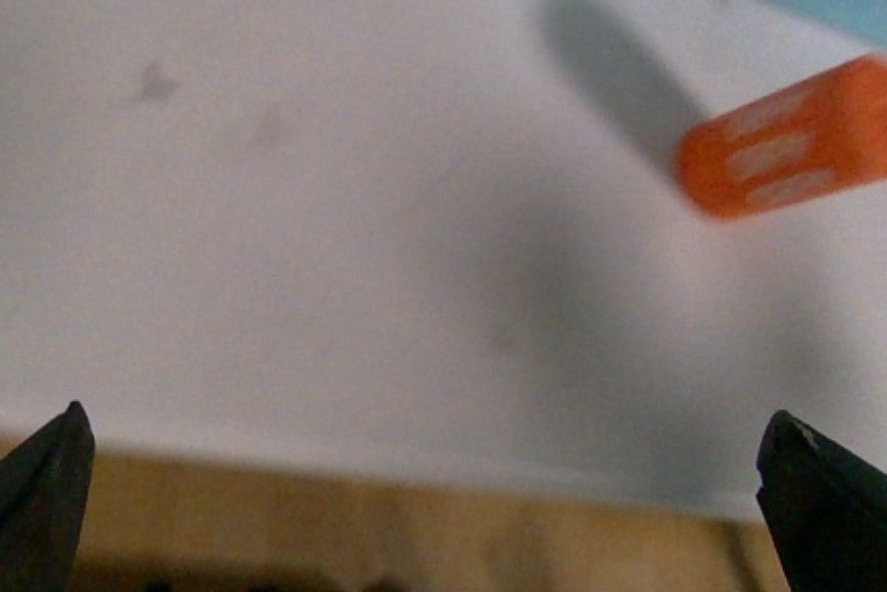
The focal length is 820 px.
**So is the orange cylinder at (849,128) left of the fingers, or right of them?**
right

**What is the remaining forward travel for the fingers to reach the orange cylinder at (849,128) in mm?**
192

